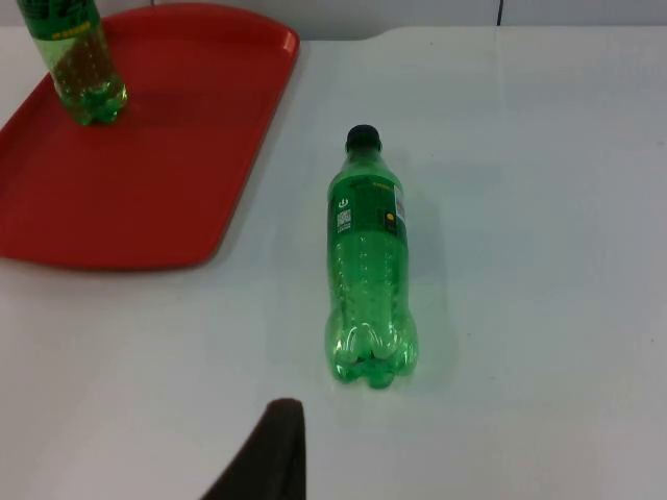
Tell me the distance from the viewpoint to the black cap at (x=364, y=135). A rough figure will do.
55 centimeters

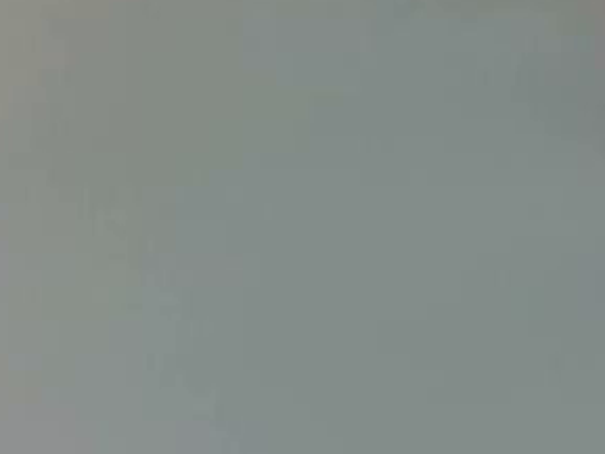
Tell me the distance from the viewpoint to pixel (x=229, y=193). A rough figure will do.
58 centimeters

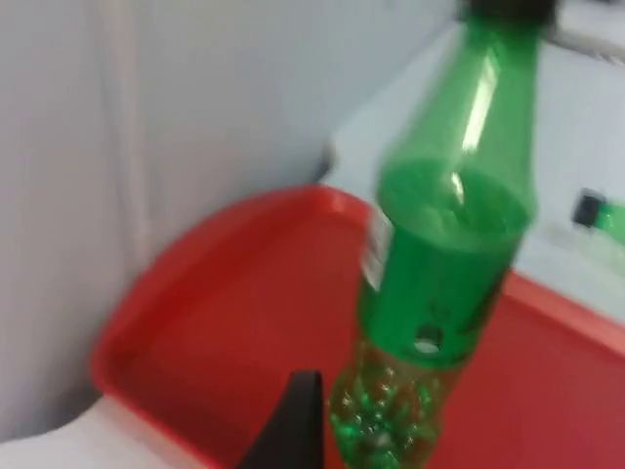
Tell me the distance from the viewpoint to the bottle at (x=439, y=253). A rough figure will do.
21 centimeters

